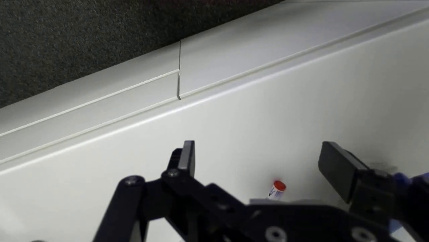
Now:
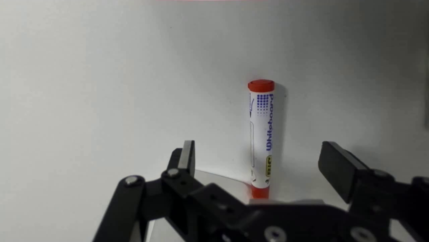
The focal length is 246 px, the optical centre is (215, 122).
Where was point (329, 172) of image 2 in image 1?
on the gripper
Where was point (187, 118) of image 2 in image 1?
[239, 188]
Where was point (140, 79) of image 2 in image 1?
[228, 166]
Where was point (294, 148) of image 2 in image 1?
hidden
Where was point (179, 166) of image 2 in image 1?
on the gripper
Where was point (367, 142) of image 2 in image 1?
hidden
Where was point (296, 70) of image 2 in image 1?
[296, 182]
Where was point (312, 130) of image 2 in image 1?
hidden
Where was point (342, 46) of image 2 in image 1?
[318, 179]
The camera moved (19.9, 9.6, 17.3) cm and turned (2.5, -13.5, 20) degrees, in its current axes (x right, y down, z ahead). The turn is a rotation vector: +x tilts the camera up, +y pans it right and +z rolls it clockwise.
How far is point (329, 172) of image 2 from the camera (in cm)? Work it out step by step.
Match in image 1: it moves with the camera, so can't triangulate
Estimated depth ~ 15.3 cm
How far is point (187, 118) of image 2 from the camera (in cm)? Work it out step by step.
Match in image 1: (239, 188)
Lens distortion: small
With the camera's turn undone = (239, 188) rotated by (-2.5, 13.5, -20) degrees = (325, 180)
Parallax in x = 325 - 187 = 138 px
Pixels from centre = 325 - 215 = 110 px
Depth = (focal length * move right - pixels from centre * move ahead) / parallax = (246 * 19.9 - 110 * 17.3) / 138 = (4895.4 - 1903) / 138 = 2992.4 / 138 = 21.7 cm
